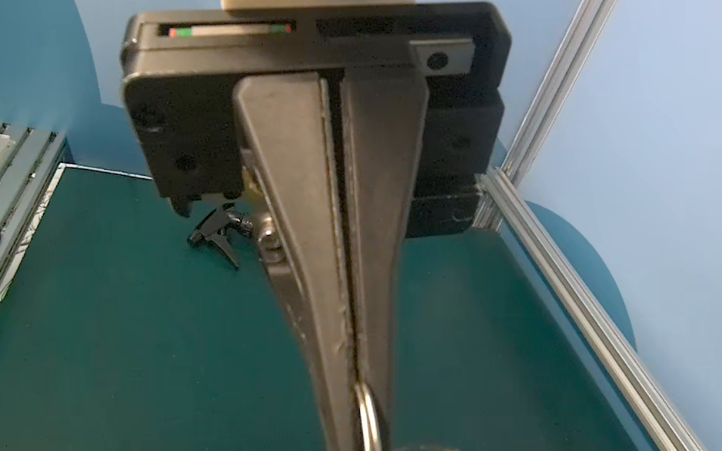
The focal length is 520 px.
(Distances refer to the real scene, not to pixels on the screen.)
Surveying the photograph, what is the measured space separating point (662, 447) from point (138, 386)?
0.542 meters

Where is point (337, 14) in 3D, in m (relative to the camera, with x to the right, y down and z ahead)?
(-0.006, -0.054, 0.137)

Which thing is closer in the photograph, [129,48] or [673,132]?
[129,48]

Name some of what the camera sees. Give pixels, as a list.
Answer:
- small ring (371, 429)

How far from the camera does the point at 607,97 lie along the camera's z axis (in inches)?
30.33

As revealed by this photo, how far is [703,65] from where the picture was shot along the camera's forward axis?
2.052ft

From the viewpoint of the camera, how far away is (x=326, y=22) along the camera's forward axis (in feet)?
0.446

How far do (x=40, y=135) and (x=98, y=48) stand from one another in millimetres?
152

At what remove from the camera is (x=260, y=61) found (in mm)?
124

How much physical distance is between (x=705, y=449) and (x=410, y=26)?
588 mm

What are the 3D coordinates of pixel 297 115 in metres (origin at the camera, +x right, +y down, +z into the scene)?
(-0.014, -0.024, 0.116)

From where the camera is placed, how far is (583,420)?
2.163ft

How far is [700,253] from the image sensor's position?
61.3cm

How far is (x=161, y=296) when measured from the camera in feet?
1.941

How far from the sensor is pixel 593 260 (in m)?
0.766

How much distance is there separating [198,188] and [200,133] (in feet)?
0.068

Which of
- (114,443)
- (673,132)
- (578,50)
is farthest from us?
(578,50)

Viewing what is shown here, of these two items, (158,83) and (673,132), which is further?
(673,132)
